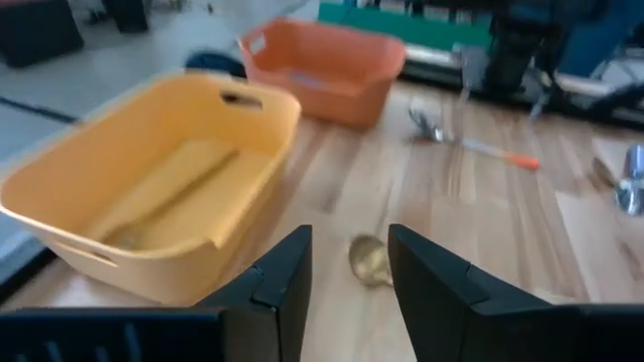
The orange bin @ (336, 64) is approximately 19.1 cm in width.
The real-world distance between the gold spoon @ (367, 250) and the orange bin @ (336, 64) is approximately 33.9 cm.
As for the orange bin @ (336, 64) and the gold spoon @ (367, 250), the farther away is the orange bin.
